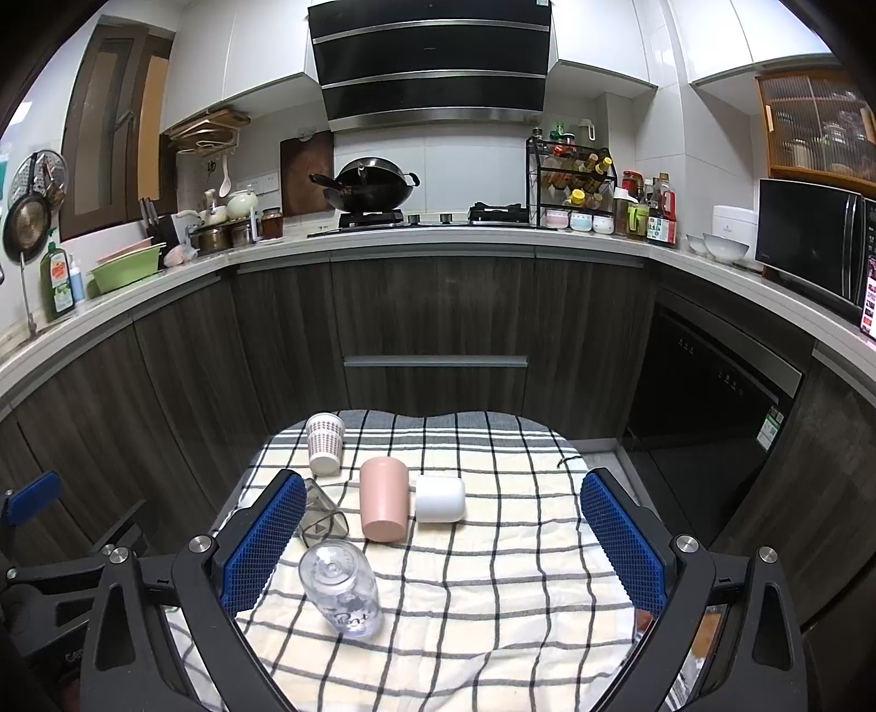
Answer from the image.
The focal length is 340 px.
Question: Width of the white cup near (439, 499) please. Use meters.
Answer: About 0.066 m

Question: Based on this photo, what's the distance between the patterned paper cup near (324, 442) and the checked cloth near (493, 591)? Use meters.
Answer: About 0.345 m

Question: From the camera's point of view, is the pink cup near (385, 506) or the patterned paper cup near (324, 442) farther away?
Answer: The patterned paper cup

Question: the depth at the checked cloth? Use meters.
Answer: About 0.343 m

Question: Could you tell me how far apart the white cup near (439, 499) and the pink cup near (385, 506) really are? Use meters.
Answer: About 0.071 m

